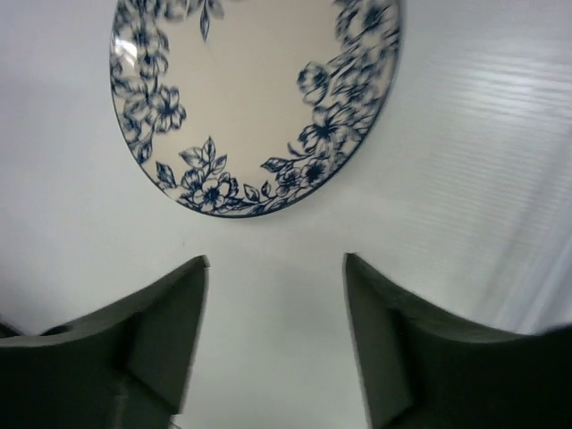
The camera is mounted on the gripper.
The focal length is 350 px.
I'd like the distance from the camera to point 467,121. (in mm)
207 millimetres
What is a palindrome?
A palindrome is a word or phrase that reads the same forwards and backwards, such as 'level'.
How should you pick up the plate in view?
Grip it gently but securely by the rim and keep it level, as it may be breakable.
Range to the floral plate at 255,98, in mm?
232 millimetres
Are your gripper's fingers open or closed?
Open
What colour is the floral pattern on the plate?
Dark blue
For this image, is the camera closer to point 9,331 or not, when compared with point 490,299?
no
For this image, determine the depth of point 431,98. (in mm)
213 millimetres
